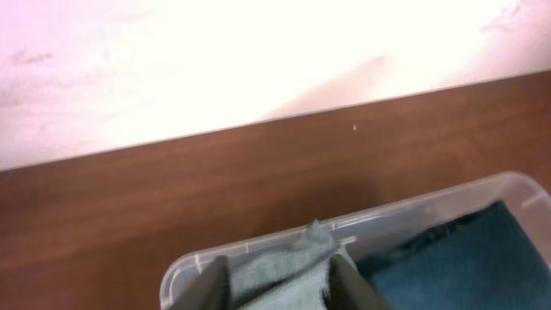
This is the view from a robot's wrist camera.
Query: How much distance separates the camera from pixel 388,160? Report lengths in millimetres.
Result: 507 millimetres
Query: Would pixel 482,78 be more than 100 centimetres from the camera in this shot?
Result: no
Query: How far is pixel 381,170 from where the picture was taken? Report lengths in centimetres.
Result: 49.6 centimetres
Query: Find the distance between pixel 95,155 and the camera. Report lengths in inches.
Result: 18.9 inches
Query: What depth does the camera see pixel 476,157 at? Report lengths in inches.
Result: 20.5 inches
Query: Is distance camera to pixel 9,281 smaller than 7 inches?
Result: no
